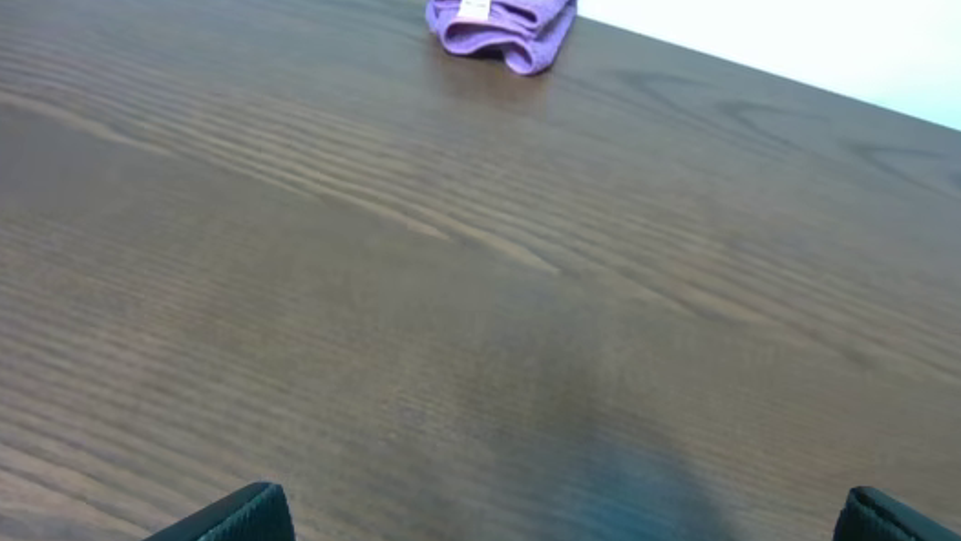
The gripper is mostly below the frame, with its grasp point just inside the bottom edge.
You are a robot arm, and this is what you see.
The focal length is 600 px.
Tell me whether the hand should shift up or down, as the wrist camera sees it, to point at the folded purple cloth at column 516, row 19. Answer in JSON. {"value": "up"}
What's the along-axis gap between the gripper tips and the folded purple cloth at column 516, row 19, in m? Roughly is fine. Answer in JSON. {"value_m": 0.41}
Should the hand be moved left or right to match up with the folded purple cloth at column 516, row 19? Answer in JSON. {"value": "left"}
